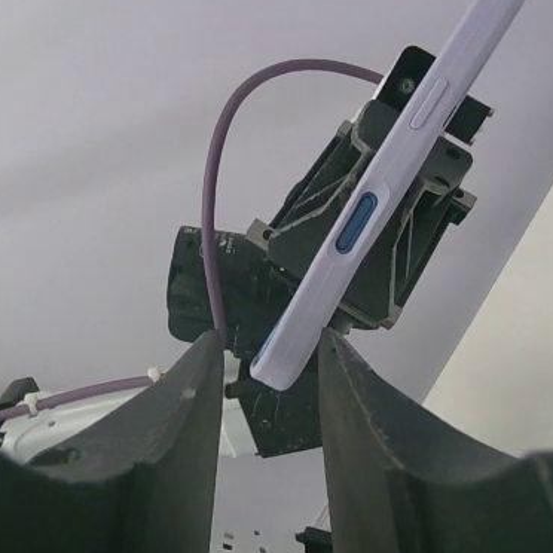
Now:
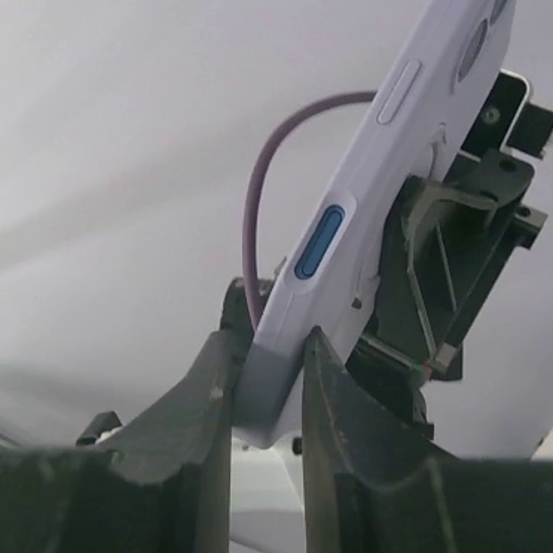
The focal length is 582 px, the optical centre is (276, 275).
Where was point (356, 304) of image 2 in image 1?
moved
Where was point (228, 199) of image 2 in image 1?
[131, 195]
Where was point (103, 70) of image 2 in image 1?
[7, 61]
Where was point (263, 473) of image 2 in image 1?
hidden
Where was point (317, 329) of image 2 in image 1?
moved
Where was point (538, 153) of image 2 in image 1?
moved
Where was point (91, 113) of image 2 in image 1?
out of view
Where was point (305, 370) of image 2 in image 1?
on the gripper
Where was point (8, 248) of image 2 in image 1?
out of view
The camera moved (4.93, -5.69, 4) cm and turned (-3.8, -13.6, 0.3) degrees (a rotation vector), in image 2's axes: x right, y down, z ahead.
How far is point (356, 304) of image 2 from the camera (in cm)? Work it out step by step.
Same point in image 1: it moved, so can't triangulate
Estimated depth ≈ 17.3 cm
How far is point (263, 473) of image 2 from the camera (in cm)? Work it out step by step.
Same point in image 1: hidden, so can't triangulate
Estimated depth ≈ 34.2 cm
